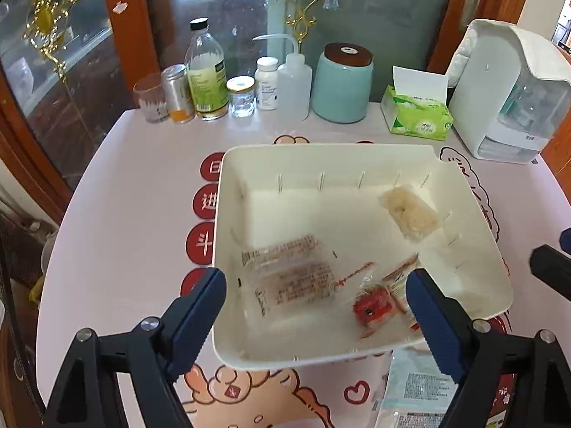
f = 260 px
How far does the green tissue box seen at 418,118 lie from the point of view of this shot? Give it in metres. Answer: 0.444 metres
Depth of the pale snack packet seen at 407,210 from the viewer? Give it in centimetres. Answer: 34.3 centimetres
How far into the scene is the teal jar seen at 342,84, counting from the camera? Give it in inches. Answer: 16.3 inches
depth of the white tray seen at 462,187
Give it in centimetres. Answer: 31.4 centimetres
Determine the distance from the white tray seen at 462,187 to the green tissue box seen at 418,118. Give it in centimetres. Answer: 19.1 centimetres
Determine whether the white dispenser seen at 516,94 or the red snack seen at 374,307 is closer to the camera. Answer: the red snack
